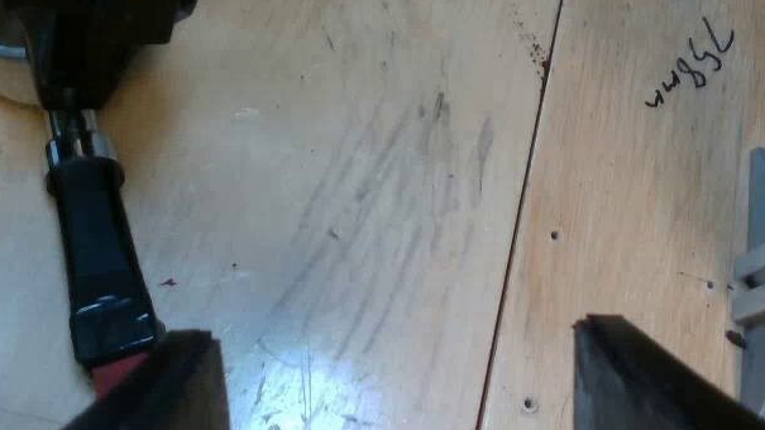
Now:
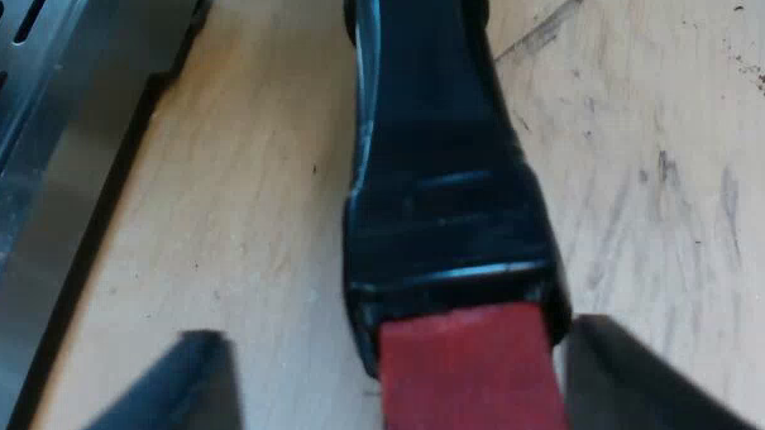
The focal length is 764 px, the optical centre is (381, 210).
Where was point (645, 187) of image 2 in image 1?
[420, 122]
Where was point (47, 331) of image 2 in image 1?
out of view
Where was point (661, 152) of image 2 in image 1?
[440, 94]
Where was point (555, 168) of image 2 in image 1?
[349, 90]
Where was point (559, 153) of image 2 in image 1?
[355, 76]
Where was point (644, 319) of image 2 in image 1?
[394, 233]
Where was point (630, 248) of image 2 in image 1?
[397, 172]
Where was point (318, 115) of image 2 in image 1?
out of view
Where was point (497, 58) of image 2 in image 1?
out of view
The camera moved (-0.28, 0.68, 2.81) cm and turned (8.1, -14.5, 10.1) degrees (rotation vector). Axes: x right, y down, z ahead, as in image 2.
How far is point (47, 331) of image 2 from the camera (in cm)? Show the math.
In image 1: out of view, so can't triangulate
Depth ~ 28.2 cm
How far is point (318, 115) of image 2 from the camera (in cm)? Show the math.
In image 1: out of view, so can't triangulate
Depth ~ 32.1 cm
